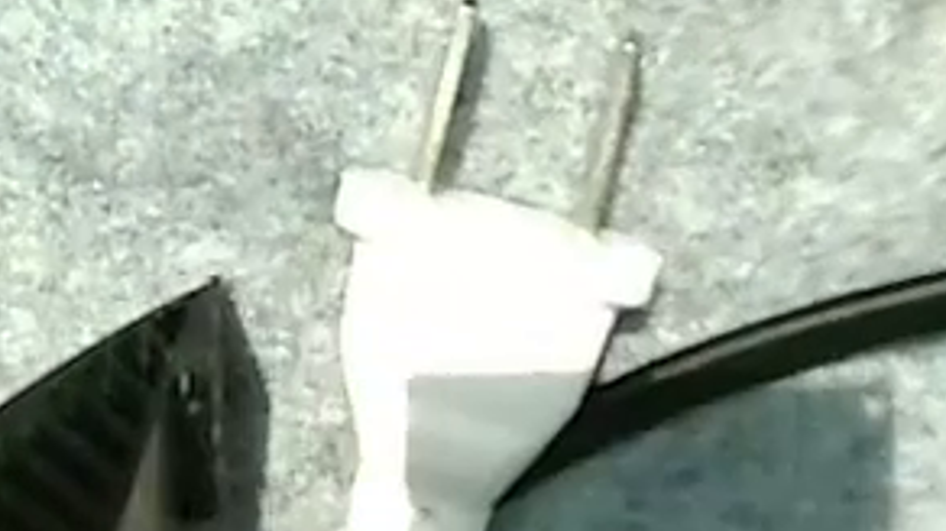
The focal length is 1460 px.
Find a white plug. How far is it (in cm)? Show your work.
Position in the image: (484, 299)
Opposite edges: (351, 280), (575, 411)
Size in pixels = sqrt((575 - 351)^2 + (411 - 280)^2) = 259 px
Physical size: about 2.1 cm
Depth = focal length * physical size / size in pixels = 1460 * 2.1 / 259 = 11.8 cm
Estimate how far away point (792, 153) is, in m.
0.113
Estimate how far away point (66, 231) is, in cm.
12.2
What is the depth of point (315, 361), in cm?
12.0
